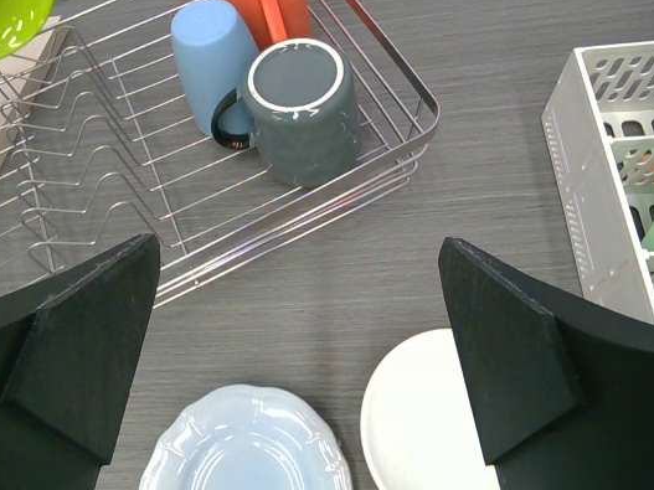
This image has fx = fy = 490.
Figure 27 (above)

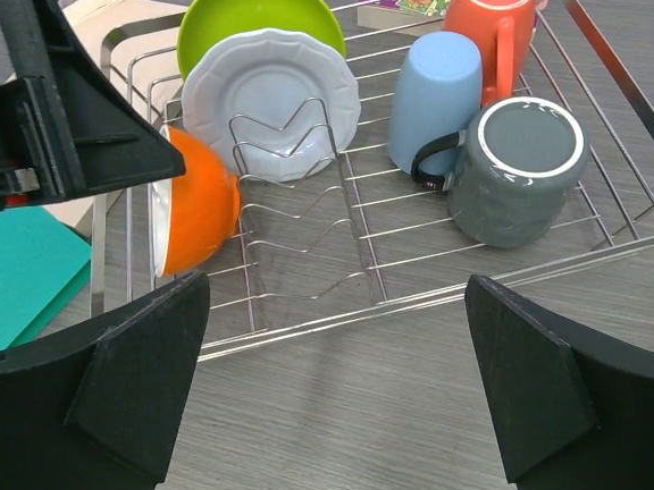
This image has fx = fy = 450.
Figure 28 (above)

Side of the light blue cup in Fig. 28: right.
